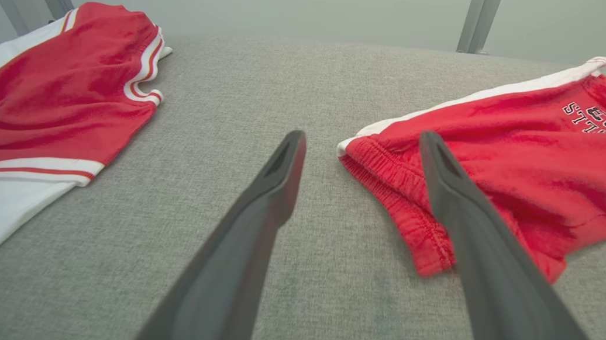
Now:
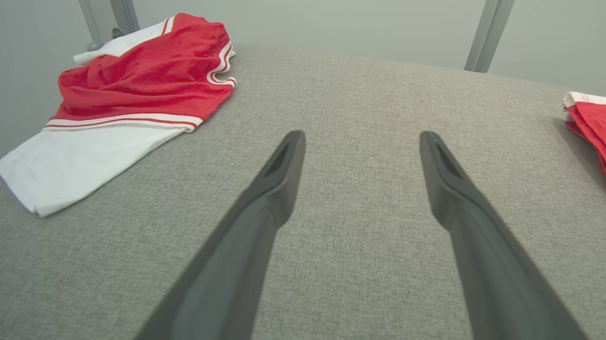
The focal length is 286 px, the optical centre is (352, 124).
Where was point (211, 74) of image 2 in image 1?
[131, 85]
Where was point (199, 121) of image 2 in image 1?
[99, 167]
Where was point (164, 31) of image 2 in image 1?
[64, 29]
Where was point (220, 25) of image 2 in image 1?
[140, 15]
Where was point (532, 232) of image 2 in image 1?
[591, 321]
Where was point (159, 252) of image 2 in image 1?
out of view
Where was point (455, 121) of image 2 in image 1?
hidden
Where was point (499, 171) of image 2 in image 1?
hidden
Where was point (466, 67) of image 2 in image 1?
[459, 43]
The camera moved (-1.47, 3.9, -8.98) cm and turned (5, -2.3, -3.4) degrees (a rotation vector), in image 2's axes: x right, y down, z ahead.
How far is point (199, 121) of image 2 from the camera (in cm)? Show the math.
Match in image 1: (99, 167)
Lens distortion: too large to triangulate
Depth by eye: about 28.1 cm
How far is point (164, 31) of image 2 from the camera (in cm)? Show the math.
Match in image 1: (64, 29)
Lens distortion: too large to triangulate
Depth by eye: about 36.9 cm
